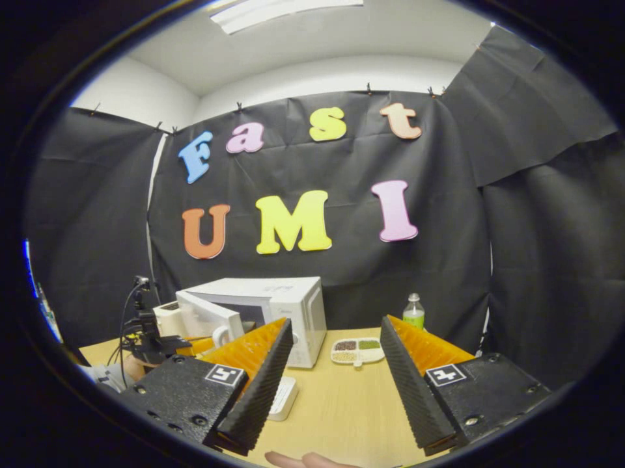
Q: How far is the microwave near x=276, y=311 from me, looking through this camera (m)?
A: 0.480 m
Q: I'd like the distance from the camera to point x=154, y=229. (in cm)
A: 91.9 cm
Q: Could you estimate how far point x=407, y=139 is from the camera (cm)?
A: 81.2 cm
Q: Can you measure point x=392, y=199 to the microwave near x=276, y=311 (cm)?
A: 65.2 cm
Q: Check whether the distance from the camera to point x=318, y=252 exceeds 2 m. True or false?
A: False
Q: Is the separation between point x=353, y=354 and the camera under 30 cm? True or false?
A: False
